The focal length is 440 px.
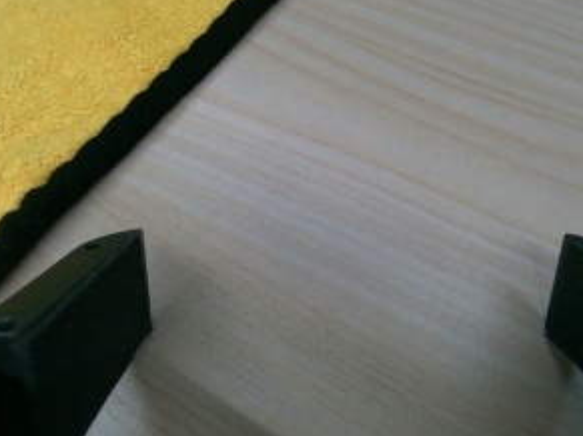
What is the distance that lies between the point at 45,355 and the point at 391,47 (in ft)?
0.42

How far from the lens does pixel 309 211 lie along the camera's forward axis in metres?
0.11

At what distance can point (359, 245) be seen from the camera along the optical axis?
10.8 centimetres

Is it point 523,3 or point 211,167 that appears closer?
point 211,167

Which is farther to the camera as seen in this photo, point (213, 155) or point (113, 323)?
point (213, 155)

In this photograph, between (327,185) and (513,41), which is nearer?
(327,185)

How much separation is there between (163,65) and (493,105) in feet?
0.33

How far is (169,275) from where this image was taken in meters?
0.11

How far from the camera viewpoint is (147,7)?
14.5 cm

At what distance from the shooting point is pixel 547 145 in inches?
4.70

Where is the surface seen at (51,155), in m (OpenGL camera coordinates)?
(-0.064, 0.017, -0.117)

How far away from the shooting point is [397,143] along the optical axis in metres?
0.12

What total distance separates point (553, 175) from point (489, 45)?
0.05 meters

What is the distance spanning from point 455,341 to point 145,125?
10.0 centimetres

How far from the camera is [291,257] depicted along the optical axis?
0.351ft

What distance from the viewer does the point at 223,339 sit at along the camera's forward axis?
0.323 ft

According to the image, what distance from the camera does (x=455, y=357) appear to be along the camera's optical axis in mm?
95

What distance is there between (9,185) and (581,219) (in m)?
0.15

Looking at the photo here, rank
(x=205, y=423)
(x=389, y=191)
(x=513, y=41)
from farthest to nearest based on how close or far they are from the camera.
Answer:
(x=513, y=41), (x=389, y=191), (x=205, y=423)

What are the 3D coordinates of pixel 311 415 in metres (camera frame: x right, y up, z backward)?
(0.004, -0.041, -0.091)

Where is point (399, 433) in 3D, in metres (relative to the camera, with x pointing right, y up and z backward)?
(0.022, -0.044, -0.088)

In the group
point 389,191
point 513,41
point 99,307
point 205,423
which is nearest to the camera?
point 99,307
